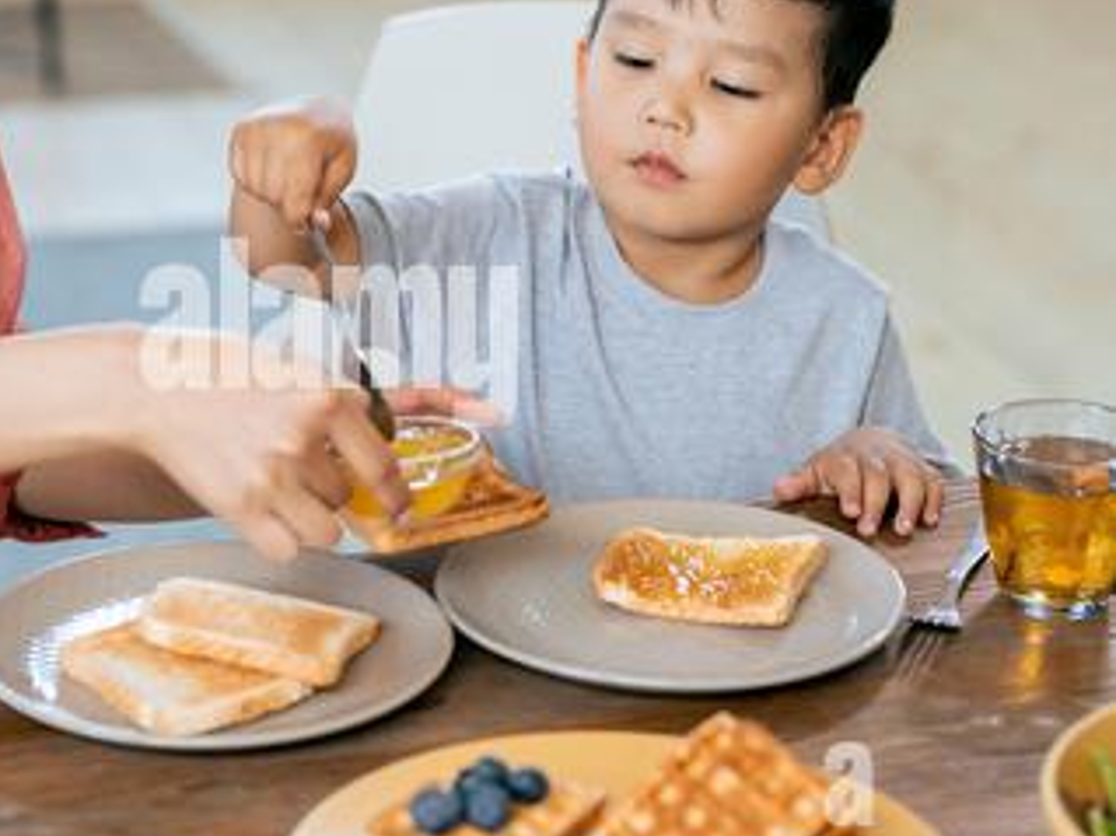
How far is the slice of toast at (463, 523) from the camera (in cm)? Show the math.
Edge pixels: (360, 542), (529, 487)
True span ≈ 10.4 cm
Apparent span = sqrt((529 - 360)^2 + (542 - 487)^2) = 178 px
Focal length ≈ 2740 px
Depth = focal length * true span / apparent span = 2740 * 10.4 / 178 = 160.1 cm
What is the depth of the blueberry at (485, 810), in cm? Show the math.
Edge pixels: (464, 806), (512, 806)
True span ≈ 2.3 cm
Apparent span = 512 - 464 = 48 px
Depth = focal length * true span / apparent span = 2740 * 2.3 / 48 = 131.3 cm
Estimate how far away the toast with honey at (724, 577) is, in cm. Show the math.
Edge pixels: (594, 570), (815, 577)
True span ≈ 13.3 cm
Apparent span = sqrt((815 - 594)^2 + (577 - 570)^2) = 221 px
Depth = focal length * true span / apparent span = 2740 * 13.3 / 221 = 164.9 cm
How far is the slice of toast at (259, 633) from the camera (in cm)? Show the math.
Edge pixels: (140, 603), (365, 650)
True span ≈ 13.0 cm
Apparent span = sqrt((365 - 140)^2 + (650 - 603)^2) = 230 px
Depth = focal length * true span / apparent span = 2740 * 13.0 / 230 = 154.9 cm
